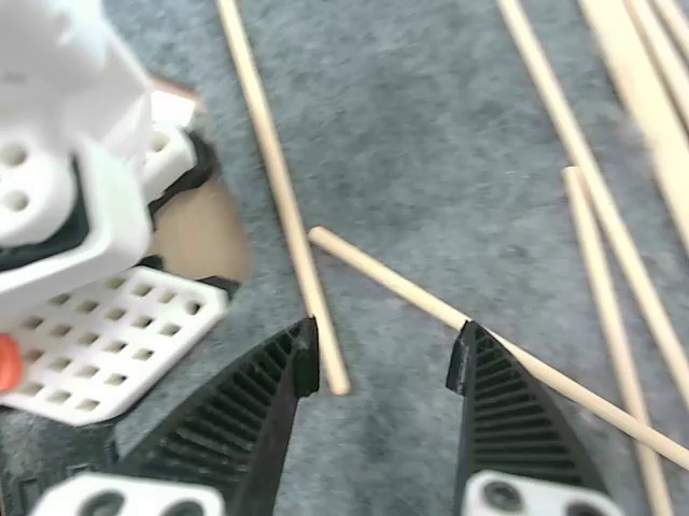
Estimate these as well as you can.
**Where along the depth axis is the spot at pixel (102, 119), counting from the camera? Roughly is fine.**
Approx. 12 centimetres.

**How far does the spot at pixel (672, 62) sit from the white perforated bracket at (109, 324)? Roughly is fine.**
Approx. 24 centimetres.

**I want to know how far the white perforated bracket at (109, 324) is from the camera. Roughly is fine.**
Approx. 16 centimetres.

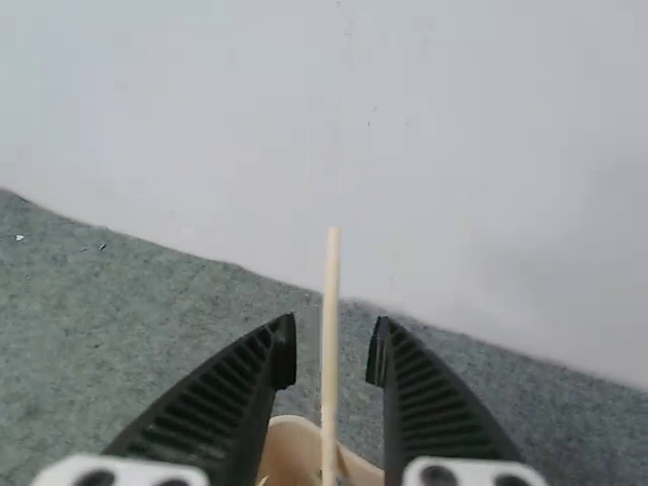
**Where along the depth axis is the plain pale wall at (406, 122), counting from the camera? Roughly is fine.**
Approx. 31 centimetres.

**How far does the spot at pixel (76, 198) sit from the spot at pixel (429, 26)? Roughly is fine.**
Approx. 43 centimetres.

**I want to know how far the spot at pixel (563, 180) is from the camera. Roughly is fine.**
Approx. 29 centimetres.

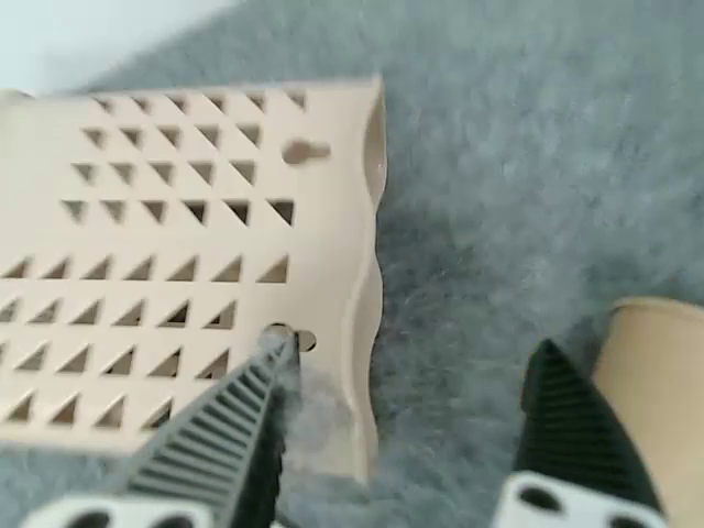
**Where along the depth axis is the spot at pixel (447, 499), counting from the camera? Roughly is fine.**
Approx. 18 centimetres.

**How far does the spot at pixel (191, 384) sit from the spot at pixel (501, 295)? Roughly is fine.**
Approx. 12 centimetres.

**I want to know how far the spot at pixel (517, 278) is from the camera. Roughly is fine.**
Approx. 19 centimetres.

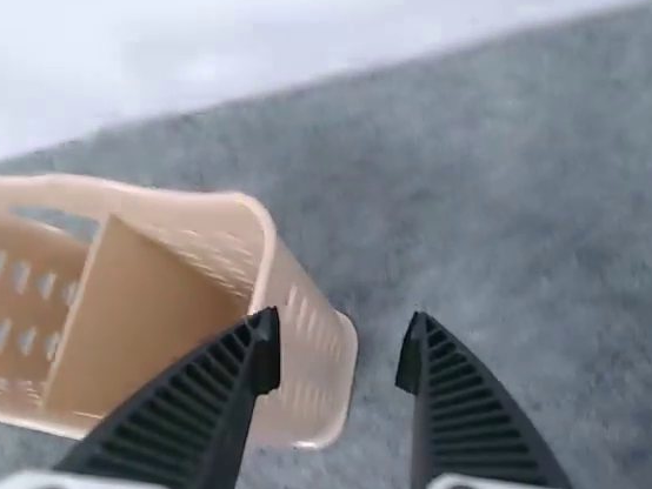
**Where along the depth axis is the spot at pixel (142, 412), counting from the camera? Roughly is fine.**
Approx. 9 centimetres.

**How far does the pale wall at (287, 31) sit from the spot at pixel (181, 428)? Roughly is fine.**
Approx. 29 centimetres.

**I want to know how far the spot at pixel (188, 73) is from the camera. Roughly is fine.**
Approx. 35 centimetres.

